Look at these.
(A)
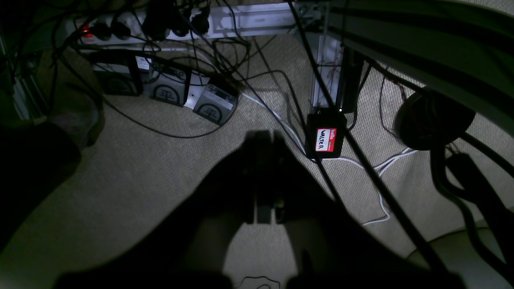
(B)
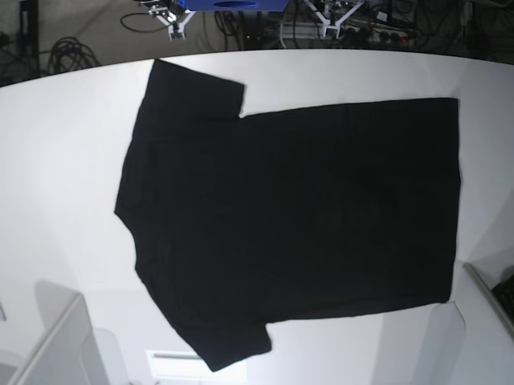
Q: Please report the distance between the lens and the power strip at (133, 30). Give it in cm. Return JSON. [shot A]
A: {"answer_cm": 42.9}
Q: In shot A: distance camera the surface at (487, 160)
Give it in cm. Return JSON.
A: {"answer_cm": 75.9}
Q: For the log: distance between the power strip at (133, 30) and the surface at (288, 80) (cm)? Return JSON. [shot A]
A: {"answer_cm": 35.7}
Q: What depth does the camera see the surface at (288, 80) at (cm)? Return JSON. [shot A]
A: {"answer_cm": 56.7}
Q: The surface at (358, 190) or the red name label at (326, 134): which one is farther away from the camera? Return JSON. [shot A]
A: {"answer": "surface at (358, 190)"}
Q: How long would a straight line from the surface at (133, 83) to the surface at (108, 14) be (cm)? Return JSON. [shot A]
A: {"answer_cm": 16.8}
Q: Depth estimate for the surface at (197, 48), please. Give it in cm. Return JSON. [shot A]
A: {"answer_cm": 51.8}
